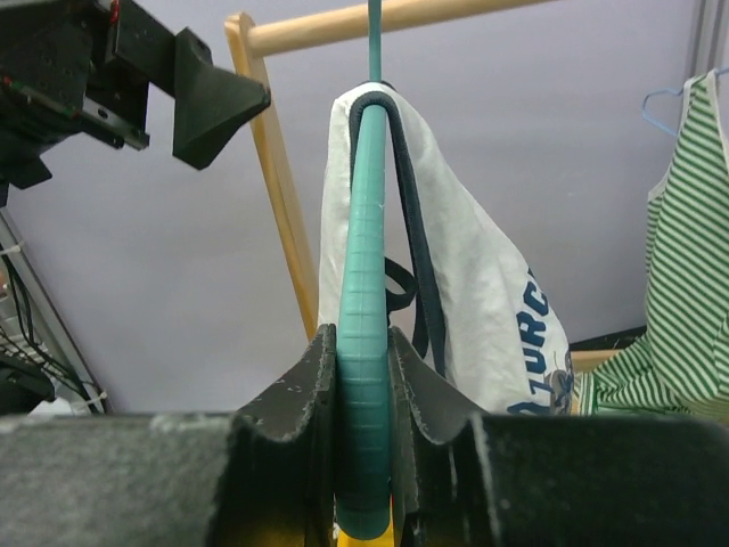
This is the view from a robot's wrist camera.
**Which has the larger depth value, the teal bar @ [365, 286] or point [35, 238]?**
Point [35, 238], by depth.

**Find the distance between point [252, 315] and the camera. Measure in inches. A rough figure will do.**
The camera is 29 in from point [252, 315].

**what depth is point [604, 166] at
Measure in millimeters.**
Roughly 712 mm.

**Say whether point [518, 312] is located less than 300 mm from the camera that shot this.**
Yep.

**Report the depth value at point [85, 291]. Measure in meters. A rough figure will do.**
Looks like 0.67 m.

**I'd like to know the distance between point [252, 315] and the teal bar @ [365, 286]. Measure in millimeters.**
About 637 mm apart.

